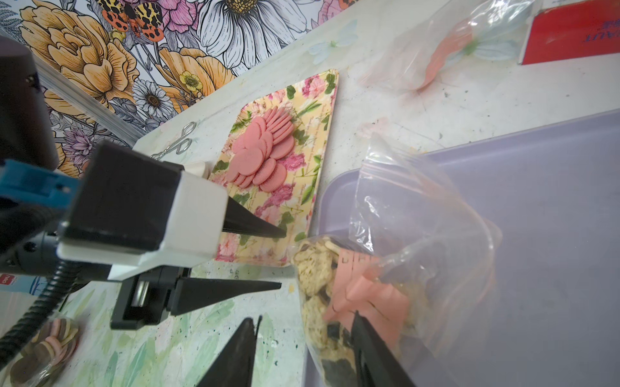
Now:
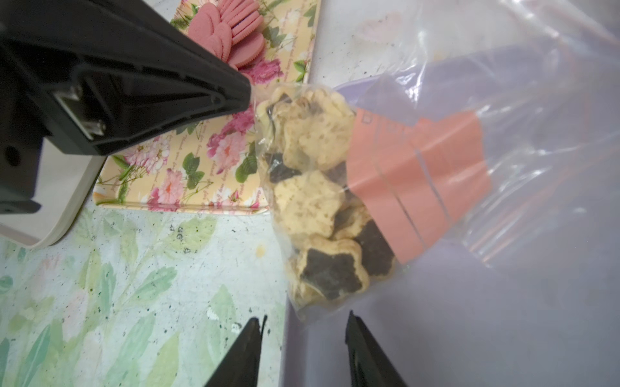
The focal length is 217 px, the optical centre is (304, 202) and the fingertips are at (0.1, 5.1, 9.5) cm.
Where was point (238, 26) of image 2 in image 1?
[277, 132]
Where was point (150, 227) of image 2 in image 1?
[216, 270]
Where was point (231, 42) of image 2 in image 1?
[272, 143]
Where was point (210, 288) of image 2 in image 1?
[256, 315]
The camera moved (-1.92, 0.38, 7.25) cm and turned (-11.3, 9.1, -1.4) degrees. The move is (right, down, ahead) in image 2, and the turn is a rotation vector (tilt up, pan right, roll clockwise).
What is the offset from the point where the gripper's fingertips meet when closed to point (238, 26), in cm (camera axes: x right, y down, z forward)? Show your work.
Same point in image 1: (277, 132)
Lens distortion: small, but non-square pixels can throw off triangulation
Estimated depth ≈ 21.7 cm
Right of the camera ≈ -6.6 cm
Down from the camera ≈ -16.4 cm
From the fingertips = (right, down, depth) - fingertips = (-6.6, -16.4, 21.7) - (0.1, 5.1, 9.5) = (-6.7, -21.5, 12.2) cm
Between the fingers? no
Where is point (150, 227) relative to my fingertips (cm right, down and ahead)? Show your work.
Same point in image 1: (216, 270)
Lens distortion: small
Corrected for the turn = (216, 270) rotated by (11.3, -9.1, 1.4) degrees = (176, 226)
Shift in x = 176 - 150 = 26 px
Pixels from centre = 176 - 304 = -128 px
Depth = (focal length × move right - pixels from centre × move ahead) / shift = (217 × (-1.92) - (-128) × 7.25) / 26 = (-416.64 - (-928)) / 26 = 511.36 / 26 = 19.7 cm
Right of the camera ≈ -13.9 cm
Down from the camera ≈ 2.1 cm
From the fingertips = (right, down, depth) - fingertips = (-13.9, 2.1, 19.7) - (0.1, 5.1, 9.5) = (-14.0, -3.0, 10.2) cm
Between the fingers? no
